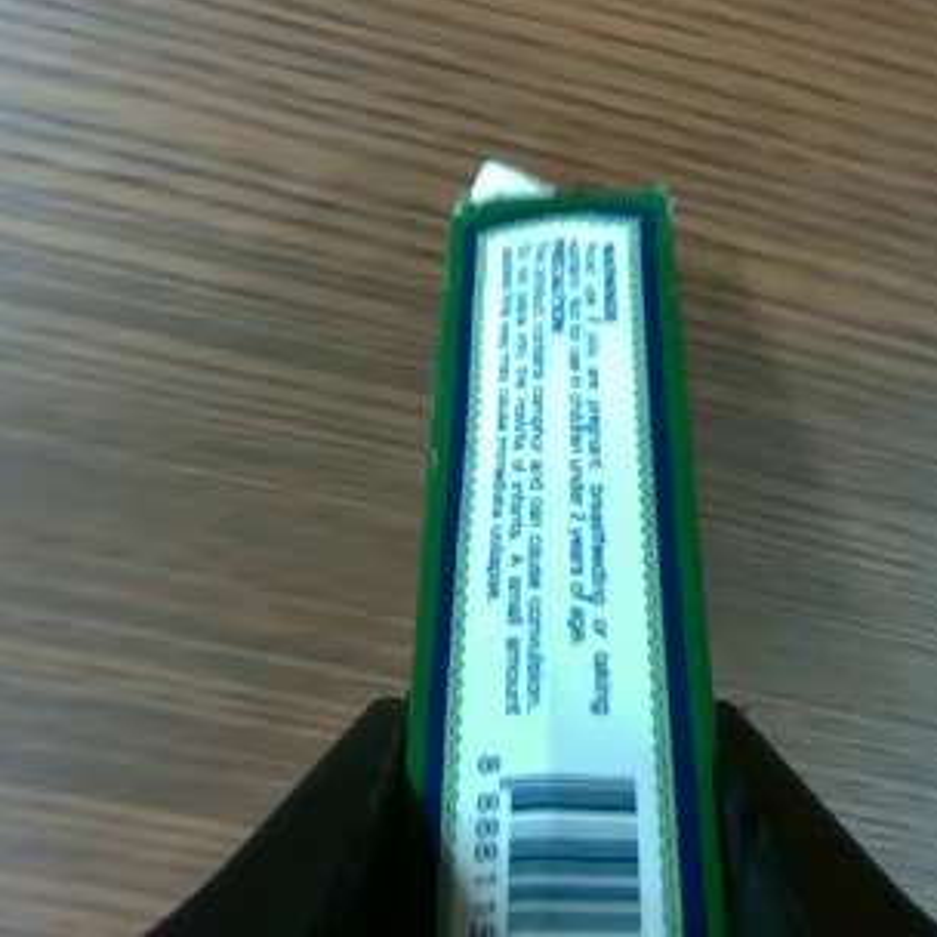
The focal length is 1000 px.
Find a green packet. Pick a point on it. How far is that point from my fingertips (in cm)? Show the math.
Where the fingertips would meet: pixel (552, 746), depth ≈ 9.5 cm
Green packet: pixel (559, 725), depth ≈ 7.9 cm
Ahead = object depth − fingertip depth = 7.9 − 9.5 = -1.6 cm
Right of the fingertips ≈ 0.1 cm
Down from the fingertips ≈ -0.7 cm
Distance = √(ahead² + right² + down²) = √((-1.6)² + 0.1² + (-0.7)²) = 1.7 cm
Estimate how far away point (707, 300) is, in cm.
14.0
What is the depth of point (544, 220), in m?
0.106
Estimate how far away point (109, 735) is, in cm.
13.6
